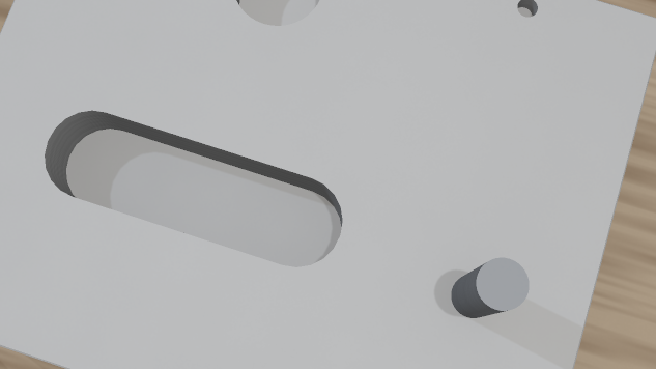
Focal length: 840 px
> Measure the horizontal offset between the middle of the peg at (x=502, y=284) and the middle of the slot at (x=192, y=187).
94 mm
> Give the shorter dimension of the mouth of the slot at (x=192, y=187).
29 mm
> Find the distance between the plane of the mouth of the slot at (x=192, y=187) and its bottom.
22 mm
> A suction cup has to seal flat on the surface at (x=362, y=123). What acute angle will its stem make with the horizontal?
90 deg
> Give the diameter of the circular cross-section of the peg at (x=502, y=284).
14 mm
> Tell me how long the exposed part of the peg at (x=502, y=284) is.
45 mm
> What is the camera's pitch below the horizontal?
79 deg
